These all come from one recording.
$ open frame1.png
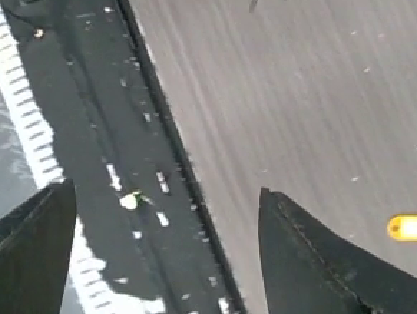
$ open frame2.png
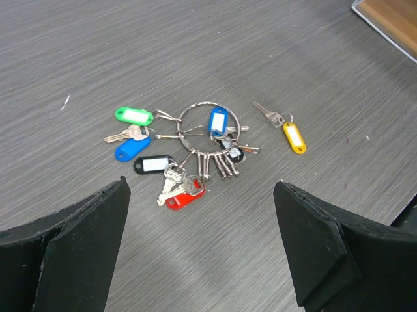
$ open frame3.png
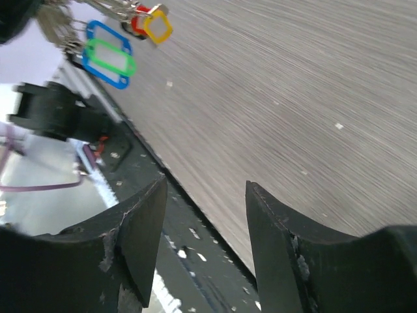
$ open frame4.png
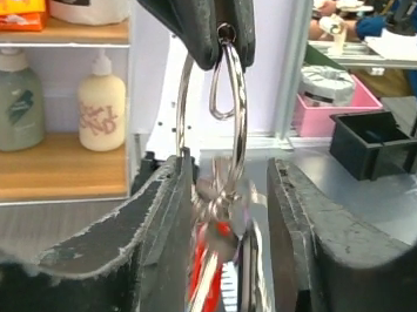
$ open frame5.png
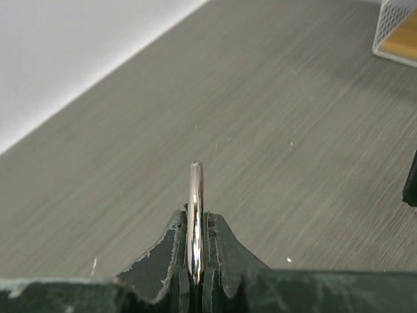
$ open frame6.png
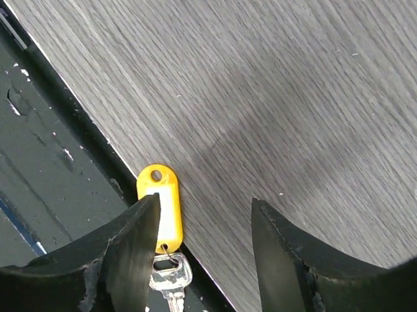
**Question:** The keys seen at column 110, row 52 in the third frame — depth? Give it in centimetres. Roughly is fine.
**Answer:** 20 centimetres.

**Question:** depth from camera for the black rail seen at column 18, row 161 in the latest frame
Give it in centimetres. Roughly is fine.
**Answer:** It's roughly 18 centimetres from the lens.

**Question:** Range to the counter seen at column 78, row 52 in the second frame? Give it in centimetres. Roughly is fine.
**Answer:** Depth: 36 centimetres.

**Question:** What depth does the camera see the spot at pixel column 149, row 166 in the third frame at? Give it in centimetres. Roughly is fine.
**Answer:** Roughly 42 centimetres.

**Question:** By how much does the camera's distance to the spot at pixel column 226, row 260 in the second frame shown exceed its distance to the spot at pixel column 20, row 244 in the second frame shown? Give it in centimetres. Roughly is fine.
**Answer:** By about 21 centimetres.

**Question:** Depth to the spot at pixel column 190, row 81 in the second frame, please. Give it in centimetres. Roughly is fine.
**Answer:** The spot at pixel column 190, row 81 in the second frame sits about 37 centimetres away.

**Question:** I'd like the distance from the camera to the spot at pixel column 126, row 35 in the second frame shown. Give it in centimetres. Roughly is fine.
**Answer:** Estimated at 38 centimetres.

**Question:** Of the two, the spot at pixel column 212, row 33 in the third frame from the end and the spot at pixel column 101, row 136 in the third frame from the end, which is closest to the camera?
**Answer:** The spot at pixel column 212, row 33 in the third frame from the end is in front.

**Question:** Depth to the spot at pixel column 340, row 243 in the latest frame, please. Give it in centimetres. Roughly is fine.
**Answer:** Around 16 centimetres.

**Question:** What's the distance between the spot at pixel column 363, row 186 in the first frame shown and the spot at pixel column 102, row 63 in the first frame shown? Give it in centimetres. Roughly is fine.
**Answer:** ~25 centimetres

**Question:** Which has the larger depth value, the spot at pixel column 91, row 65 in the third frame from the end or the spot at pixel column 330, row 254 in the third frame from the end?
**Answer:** I think the spot at pixel column 91, row 65 in the third frame from the end.

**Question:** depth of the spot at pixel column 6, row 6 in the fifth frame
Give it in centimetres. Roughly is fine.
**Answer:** Approximately 57 centimetres.

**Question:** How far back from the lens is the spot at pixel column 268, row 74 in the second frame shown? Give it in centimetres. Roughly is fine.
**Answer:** The camera is 39 centimetres from the spot at pixel column 268, row 74 in the second frame shown.

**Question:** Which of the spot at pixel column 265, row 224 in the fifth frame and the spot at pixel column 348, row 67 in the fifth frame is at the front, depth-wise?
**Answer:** The spot at pixel column 265, row 224 in the fifth frame is closer to the camera.

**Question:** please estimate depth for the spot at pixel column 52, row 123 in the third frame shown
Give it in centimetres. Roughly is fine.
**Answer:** About 39 centimetres.

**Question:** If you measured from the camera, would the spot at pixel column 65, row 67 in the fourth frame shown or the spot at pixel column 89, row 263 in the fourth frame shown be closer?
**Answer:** The spot at pixel column 89, row 263 in the fourth frame shown is the nearer one.

